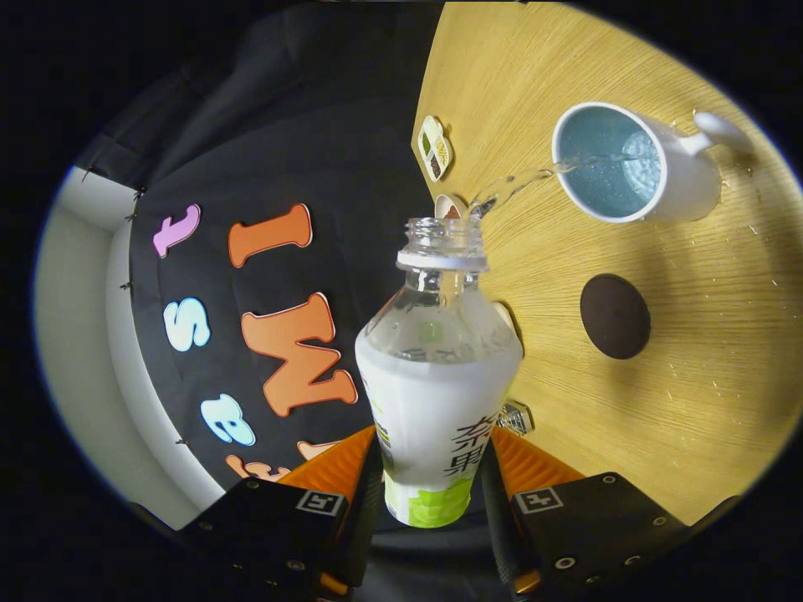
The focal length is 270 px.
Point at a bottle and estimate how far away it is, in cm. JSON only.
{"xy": [437, 394], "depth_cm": 7.8}
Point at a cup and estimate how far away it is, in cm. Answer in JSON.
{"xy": [626, 163], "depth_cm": 14.1}
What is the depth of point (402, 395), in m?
0.08
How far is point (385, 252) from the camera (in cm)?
75.9
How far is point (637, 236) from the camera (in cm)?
18.3
